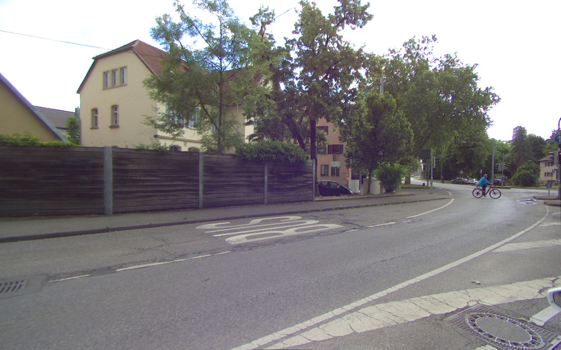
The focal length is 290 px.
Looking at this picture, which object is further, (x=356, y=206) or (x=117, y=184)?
(x=356, y=206)

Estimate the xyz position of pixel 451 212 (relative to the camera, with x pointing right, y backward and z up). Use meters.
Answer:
(7.14, -12.18, -1.46)

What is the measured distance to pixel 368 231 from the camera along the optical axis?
8.15 metres

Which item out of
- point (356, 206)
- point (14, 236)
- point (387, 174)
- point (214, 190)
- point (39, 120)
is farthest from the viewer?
point (387, 174)

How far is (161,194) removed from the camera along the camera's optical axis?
10032mm

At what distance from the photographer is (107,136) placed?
24.1m

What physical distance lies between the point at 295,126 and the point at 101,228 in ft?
42.4

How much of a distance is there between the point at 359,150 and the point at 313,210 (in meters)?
9.63

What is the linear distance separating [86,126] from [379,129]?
81.5 ft

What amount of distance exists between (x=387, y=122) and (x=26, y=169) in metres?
19.2

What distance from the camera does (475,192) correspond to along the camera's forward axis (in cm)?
2266

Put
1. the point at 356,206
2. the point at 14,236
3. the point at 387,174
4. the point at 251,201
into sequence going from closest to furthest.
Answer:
the point at 14,236 < the point at 251,201 < the point at 356,206 < the point at 387,174

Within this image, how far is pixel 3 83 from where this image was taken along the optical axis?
1472 centimetres

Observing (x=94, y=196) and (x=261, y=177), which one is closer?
(x=94, y=196)

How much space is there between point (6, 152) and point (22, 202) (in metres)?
1.43

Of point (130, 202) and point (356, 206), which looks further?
point (356, 206)

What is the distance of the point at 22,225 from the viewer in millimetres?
6937

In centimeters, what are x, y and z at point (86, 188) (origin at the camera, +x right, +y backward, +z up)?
(-597, -876, -33)

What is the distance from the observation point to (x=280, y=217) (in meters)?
9.80

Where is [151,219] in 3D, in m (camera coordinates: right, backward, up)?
(-3.70, -8.13, -1.15)

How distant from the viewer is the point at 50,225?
7.13m

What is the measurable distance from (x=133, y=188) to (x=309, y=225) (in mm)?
5893

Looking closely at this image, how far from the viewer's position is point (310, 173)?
14650 mm
